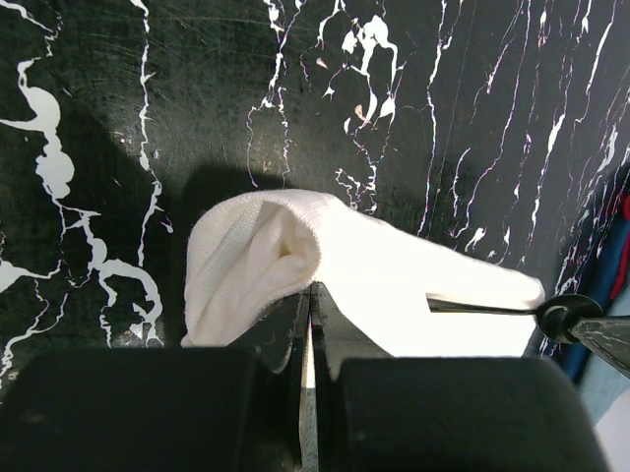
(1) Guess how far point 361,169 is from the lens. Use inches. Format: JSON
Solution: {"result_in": 6.7}
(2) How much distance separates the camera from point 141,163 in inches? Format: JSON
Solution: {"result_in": 4.6}
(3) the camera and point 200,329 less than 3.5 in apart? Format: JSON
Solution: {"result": false}
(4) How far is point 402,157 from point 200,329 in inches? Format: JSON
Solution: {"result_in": 4.7}
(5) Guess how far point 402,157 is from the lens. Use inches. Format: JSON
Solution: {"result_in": 7.3}
